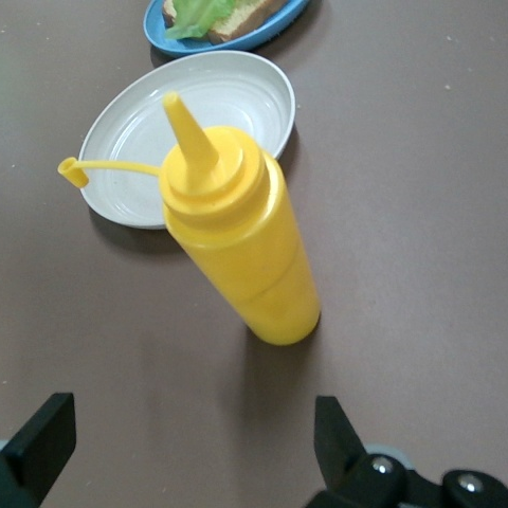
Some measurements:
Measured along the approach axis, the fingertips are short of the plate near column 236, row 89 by 0.232 meters.
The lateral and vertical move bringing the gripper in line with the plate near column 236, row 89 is 0.023 meters right and 0.186 meters up.
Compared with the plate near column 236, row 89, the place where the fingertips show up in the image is lower.
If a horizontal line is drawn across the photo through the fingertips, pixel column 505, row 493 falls below it.
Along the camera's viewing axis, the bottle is 0.131 meters out.
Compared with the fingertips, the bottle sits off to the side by 0.011 meters right.
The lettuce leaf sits 0.416 meters from the camera.
